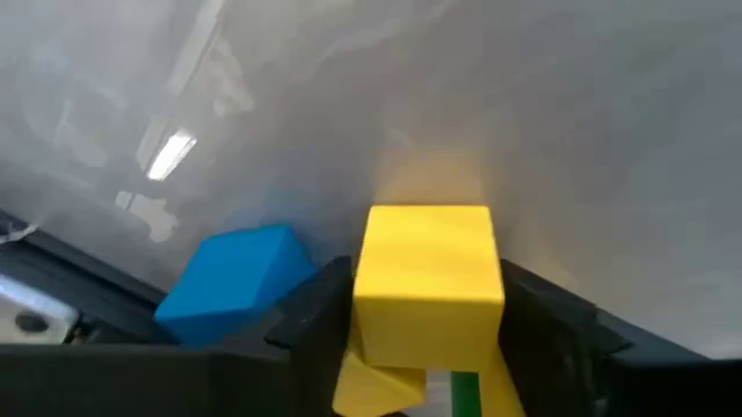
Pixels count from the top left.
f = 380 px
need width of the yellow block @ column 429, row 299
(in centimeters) ~3.0 centimeters
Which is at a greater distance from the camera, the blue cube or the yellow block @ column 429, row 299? the blue cube
